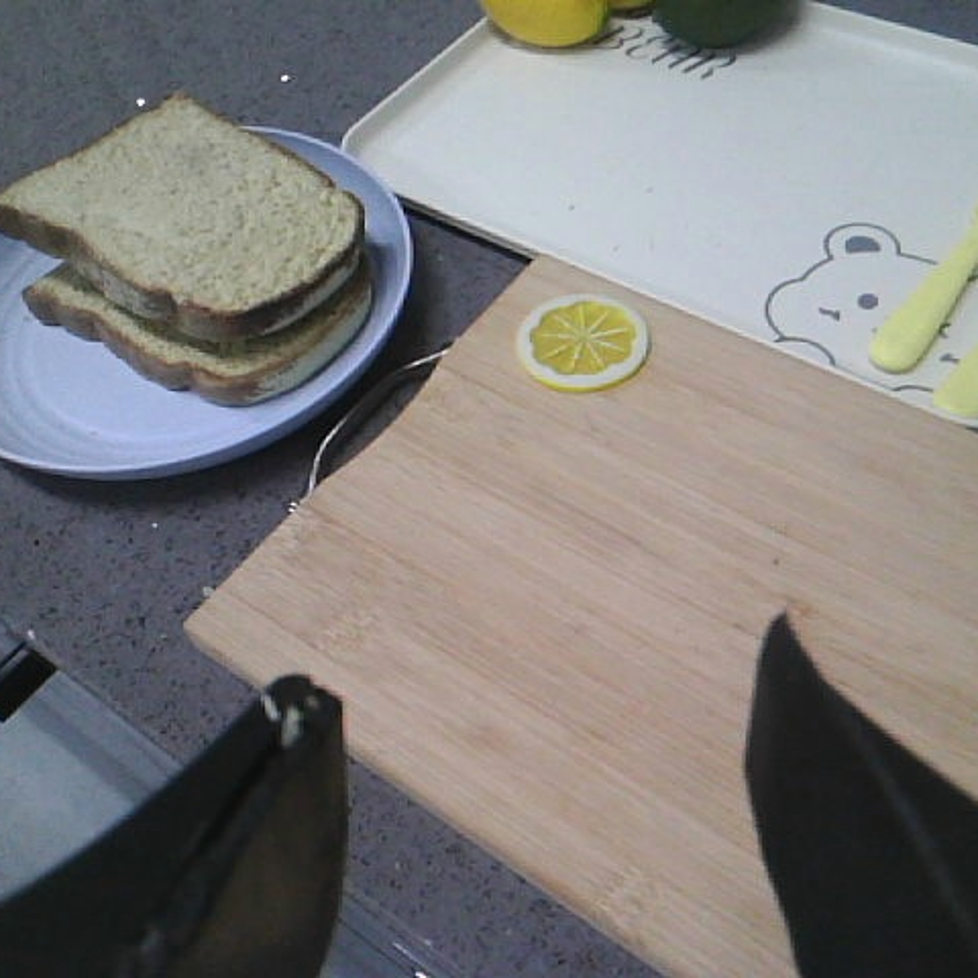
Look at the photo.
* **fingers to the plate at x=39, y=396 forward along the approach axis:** 34.7 cm
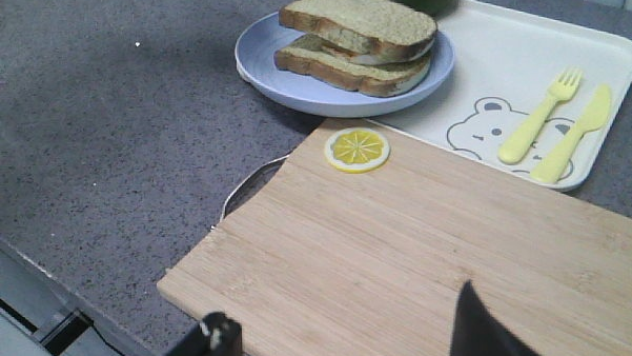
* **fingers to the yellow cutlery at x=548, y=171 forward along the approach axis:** 33.4 cm
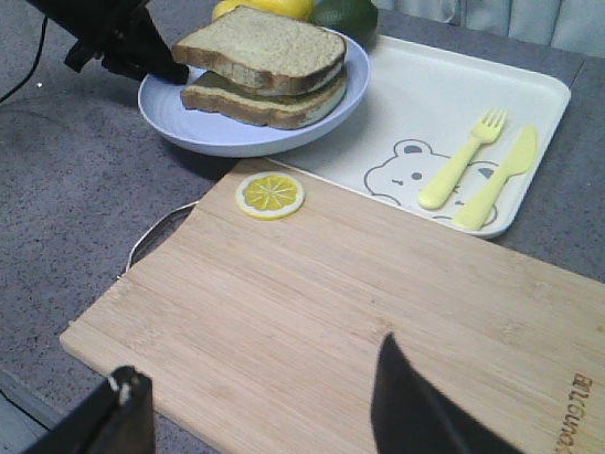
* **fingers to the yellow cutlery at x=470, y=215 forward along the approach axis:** 33.4 cm
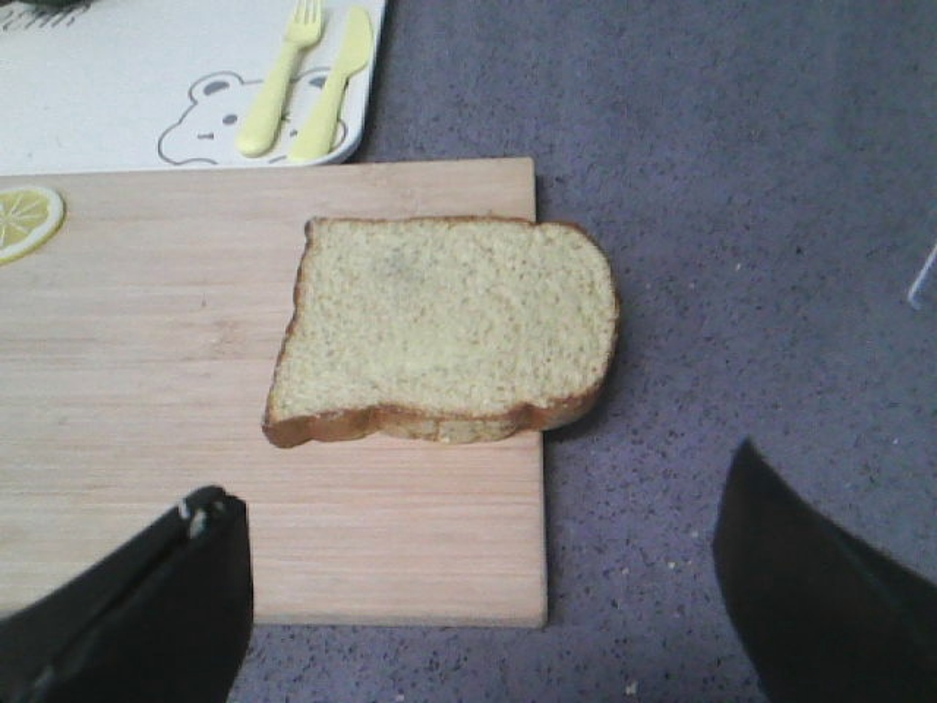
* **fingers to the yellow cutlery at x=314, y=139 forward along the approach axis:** 33.8 cm
